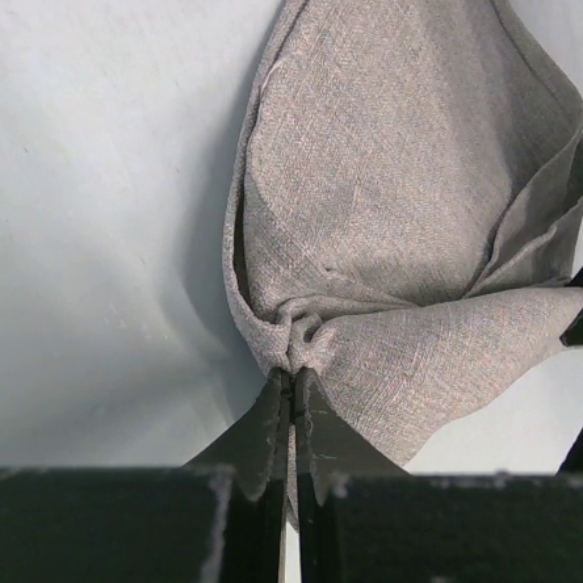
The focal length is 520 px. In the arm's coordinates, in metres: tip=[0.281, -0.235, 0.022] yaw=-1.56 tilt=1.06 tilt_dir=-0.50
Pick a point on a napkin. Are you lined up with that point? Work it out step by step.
Napkin: at (399, 197)
Where the gripper would land if lowered vertically: (260, 374)
Error right in the picture: about 0.070 m
Error up in the picture: about 0.063 m
Picture right, in the arm's axes = (cos(yaw), sin(yaw)) = (cos(-1.56), sin(-1.56)) = (0.011, -1.000)
Picture up, in the arm's axes = (-sin(yaw), cos(yaw)) = (1.000, 0.011)
Move = error right * picture right + error up * picture up = 0.070 * (0.011, -1.000) + 0.063 * (1.000, 0.011) = (0.064, -0.069) m
New position = tip + move = (0.281, -0.235) + (0.064, -0.069) = (0.345, -0.304) m
Length of the move = sqrt(0.064^2 + (-0.069)^2) = 0.094 m
Lined up (within 0.02 m)? 0.094 >= 0.02, so no
